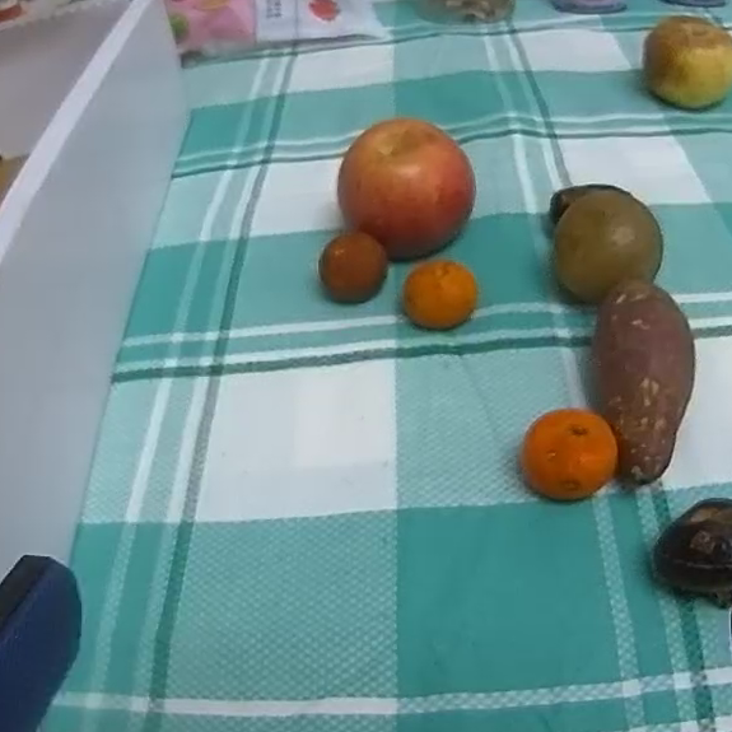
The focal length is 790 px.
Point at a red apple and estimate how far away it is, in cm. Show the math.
Pixel: (409, 185)
Endpoints: (351, 144), (459, 227)
Apparent size = sqrt((459 - 351)^2 + (227 - 144)^2) = 136 px
Physical size ≈ 6.4 cm
Depth = focal length * physical size / apparent size = 790 * 6.4 / 136 = 37.2 cm
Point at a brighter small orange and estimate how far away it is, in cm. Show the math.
Pixel: (572, 450)
Endpoints: (520, 455), (618, 455)
Apparent size = 618 - 520 = 98 px
Physical size ≈ 3.3 cm
Depth = focal length * physical size / apparent size = 790 * 3.3 / 98 = 26.6 cm
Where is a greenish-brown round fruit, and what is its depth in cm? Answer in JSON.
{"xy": [606, 237], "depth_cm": 31.2}
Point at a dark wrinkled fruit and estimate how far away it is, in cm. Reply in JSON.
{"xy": [713, 546], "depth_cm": 21.8}
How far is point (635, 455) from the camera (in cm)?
25.6
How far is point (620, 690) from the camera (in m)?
0.213
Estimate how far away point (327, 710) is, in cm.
21.9
